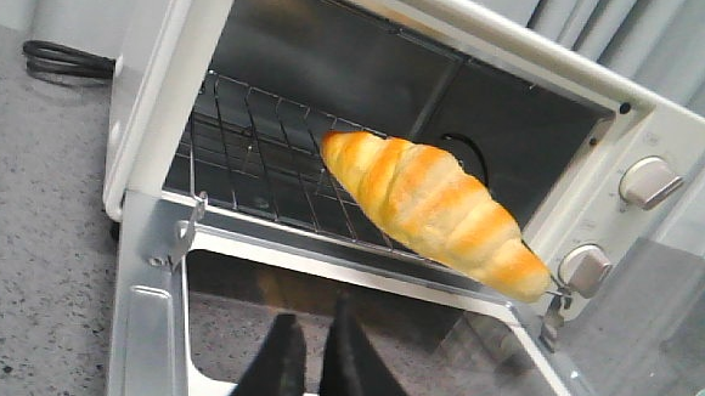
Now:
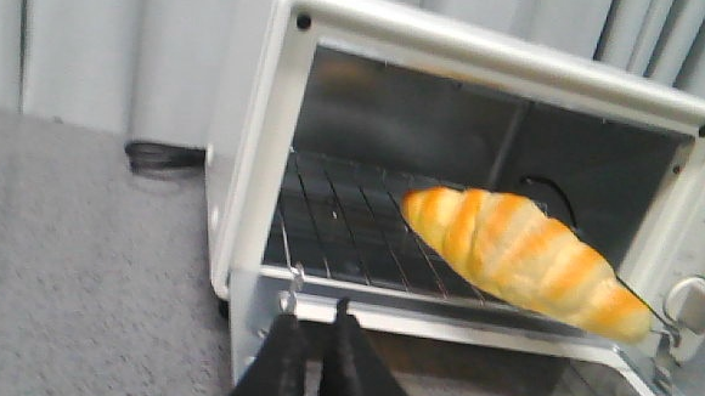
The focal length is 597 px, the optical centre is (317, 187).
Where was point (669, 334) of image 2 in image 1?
[561, 296]
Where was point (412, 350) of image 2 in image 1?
[313, 292]
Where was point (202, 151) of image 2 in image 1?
[111, 61]
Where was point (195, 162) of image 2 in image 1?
[102, 72]
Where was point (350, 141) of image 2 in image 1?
[276, 73]
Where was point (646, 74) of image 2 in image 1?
[572, 49]
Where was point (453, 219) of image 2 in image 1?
[373, 164]
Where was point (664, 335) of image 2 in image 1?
[556, 297]
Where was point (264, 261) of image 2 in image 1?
[165, 186]
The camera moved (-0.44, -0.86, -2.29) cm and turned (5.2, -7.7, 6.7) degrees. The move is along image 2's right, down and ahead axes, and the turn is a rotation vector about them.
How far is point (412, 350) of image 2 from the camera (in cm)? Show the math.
Match in image 1: (313, 292)
Lens distortion: small
Without the rotation = (313, 292) rotated by (-5.2, 7.7, -6.7) degrees = (410, 345)
Disparity in y = 345 - 350 = -5 px, too small to triangulate
Depth by eye ≈ 40.4 cm
